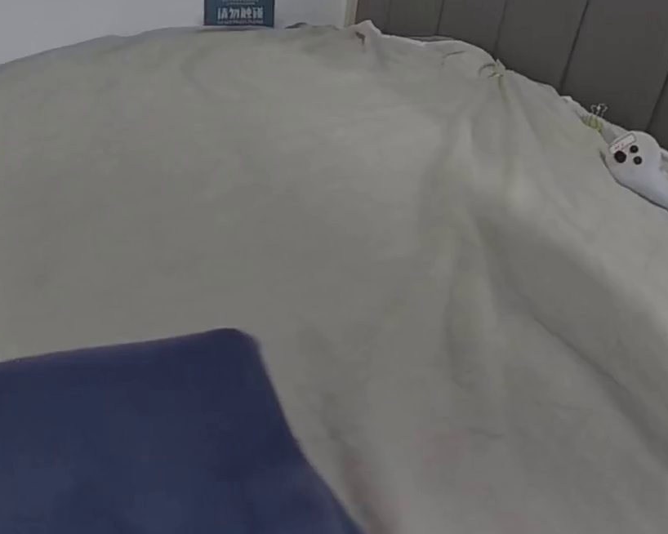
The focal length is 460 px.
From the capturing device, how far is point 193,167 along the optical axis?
1.038 feet

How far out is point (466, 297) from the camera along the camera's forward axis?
24.1 centimetres

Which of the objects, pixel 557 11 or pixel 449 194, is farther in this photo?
pixel 557 11

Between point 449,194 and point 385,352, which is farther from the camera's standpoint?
point 449,194

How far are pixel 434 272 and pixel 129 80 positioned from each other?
1.488 feet

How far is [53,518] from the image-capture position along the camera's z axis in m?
0.108

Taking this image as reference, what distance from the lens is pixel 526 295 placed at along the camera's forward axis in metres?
0.252

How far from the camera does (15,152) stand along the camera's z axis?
32.3cm

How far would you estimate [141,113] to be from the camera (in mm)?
404

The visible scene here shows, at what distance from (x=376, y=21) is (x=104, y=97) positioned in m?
0.763

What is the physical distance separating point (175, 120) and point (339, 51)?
41.2 cm

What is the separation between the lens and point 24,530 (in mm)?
102

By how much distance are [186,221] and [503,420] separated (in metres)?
0.199

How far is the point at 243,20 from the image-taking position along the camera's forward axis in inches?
41.11

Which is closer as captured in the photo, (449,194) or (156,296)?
(156,296)

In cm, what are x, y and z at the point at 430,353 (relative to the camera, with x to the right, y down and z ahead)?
(4.4, 3.8, 20.4)

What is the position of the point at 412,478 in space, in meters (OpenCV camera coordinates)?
(0.029, 0.074, 0.151)

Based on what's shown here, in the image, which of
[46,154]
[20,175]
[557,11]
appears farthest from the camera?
[557,11]

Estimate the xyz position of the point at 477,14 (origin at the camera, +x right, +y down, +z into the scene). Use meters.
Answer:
(0.259, -0.471, 0.758)

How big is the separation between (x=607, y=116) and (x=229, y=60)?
1.750ft

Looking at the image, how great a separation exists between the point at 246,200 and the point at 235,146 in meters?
0.087

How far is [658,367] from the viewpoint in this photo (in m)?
0.225

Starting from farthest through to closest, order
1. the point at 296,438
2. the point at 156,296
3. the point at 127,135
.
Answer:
the point at 127,135
the point at 156,296
the point at 296,438
